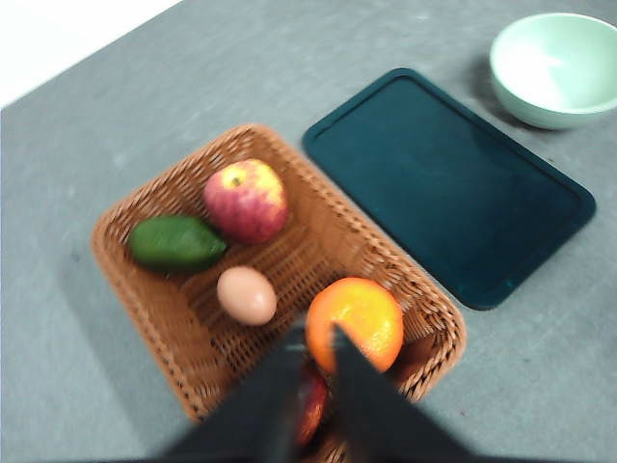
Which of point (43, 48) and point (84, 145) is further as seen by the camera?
point (43, 48)

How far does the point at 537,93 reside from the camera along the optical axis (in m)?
0.489

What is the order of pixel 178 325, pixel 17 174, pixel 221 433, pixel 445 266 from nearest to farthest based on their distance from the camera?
pixel 221 433 < pixel 178 325 < pixel 445 266 < pixel 17 174

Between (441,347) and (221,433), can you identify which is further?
(441,347)

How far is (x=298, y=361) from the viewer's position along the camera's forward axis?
92 mm

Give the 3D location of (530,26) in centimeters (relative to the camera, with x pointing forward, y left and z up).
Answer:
(49.4, -23.5, 22.9)

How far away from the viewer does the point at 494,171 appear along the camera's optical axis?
44.2 cm

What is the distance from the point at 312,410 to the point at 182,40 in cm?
52.5

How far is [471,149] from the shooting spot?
1.502 ft

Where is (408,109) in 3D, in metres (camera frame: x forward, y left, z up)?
(0.494, -0.098, 0.137)

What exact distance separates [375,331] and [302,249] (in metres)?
0.132

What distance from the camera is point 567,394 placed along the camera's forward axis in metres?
0.344

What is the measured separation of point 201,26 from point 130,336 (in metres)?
0.437

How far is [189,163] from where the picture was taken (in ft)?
1.385

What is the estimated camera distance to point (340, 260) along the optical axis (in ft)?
1.320

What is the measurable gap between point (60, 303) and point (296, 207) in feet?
0.840

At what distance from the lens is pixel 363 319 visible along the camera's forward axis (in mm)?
321

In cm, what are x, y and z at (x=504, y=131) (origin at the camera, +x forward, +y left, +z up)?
(46.8, -19.5, 10.5)

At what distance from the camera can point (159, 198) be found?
0.422 meters

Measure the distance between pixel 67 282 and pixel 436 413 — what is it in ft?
1.520

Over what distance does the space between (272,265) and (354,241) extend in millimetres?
90

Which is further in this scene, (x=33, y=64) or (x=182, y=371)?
(x=33, y=64)

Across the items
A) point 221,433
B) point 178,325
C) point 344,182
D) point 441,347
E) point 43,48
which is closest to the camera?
point 221,433
